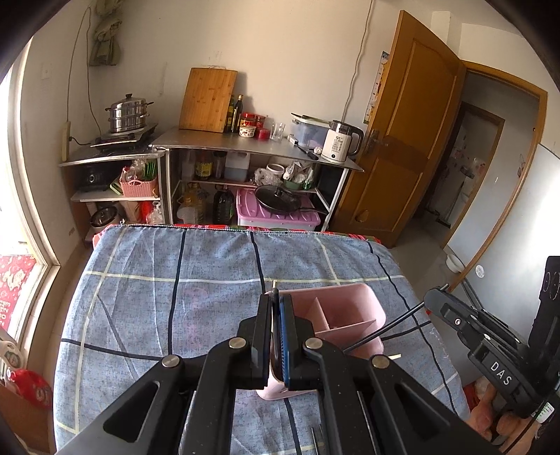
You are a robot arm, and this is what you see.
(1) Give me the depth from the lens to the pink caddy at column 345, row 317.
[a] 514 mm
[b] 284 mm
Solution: [b] 284 mm
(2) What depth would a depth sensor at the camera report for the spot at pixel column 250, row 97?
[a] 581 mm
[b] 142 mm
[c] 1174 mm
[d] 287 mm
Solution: [c] 1174 mm
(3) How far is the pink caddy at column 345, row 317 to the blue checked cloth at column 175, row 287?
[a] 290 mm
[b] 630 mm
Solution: [a] 290 mm
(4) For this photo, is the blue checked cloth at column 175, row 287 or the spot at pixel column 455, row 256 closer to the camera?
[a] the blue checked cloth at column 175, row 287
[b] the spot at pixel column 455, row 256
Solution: [a] the blue checked cloth at column 175, row 287
